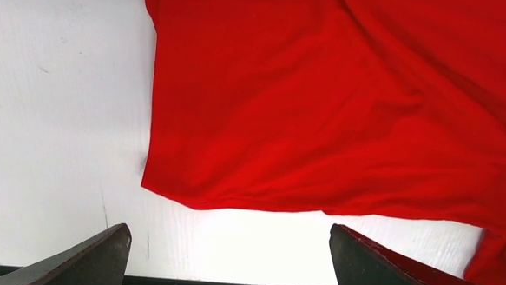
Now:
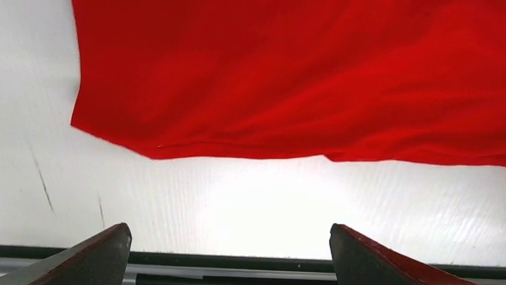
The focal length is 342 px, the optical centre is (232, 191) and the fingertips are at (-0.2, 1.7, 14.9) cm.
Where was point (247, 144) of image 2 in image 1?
[266, 201]
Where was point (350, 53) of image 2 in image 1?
[341, 142]
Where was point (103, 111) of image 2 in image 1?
[164, 176]
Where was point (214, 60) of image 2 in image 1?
[246, 143]
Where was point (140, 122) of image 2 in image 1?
[189, 184]
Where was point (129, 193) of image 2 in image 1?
[172, 233]
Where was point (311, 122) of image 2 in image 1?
[312, 187]
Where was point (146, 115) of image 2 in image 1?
[194, 179]
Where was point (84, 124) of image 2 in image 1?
[150, 185]
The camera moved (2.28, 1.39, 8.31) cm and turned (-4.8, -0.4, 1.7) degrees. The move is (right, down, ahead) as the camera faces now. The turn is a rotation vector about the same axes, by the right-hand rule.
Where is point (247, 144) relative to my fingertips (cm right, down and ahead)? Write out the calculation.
Match in image 1: (266, 201)
Lens distortion: small
Without the rotation = (266, 201) rotated by (4.8, 0.4, -1.7) degrees = (268, 171)
Parallax in y = 171 - 144 = 27 px
Pixels from centre = 171 - 191 = -20 px
Depth = (focal length * move down - pixels from centre * move ahead) / parallax = (342 * 1.39 - (-20) * 8.31) / 27 = (475.38 - (-166.2)) / 27 = 641.58 / 27 = 23.8 cm
Right of the camera = (x - centre x) * depth / focal length = (247 - 232) * 23.8 / 342 = 1.0 cm
Down from the camera = (y - centre y) * depth / focal length = (144 - 191) * 23.8 / 342 = -3.3 cm
Offset = (right, down, depth) - fingertips = (1.0, -3.3, 23.8) - (-0.2, 1.7, 14.9) = (1.2, -5.0, 8.9) cm
Between the fingers? no
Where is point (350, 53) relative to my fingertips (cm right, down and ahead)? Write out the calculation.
Match in image 1: (341, 142)
Lens distortion: small
Without the rotation = (341, 142) rotated by (4.8, 0.4, -1.7) degrees = (343, 109)
Parallax in y = 109 - 53 = 56 px
Pixels from centre = 109 - 191 = -82 px
Depth = (focal length * move down - pixels from centre * move ahead) / parallax = (342 * 1.39 - (-82) * 8.31) / 56 = (475.38 - (-681.42)) / 56 = 1156.8 / 56 = 20.7 cm
Right of the camera = (x - centre x) * depth / focal length = (350 - 232) * 20.7 / 342 = 7.1 cm
Down from the camera = (y - centre y) * depth / focal length = (53 - 191) * 20.7 / 342 = -8.4 cm
Offset = (right, down, depth) - fingertips = (7.1, -8.4, 20.7) - (-0.2, 1.7, 14.9) = (7.3, -10.1, 5.8) cm
Between the fingers? no
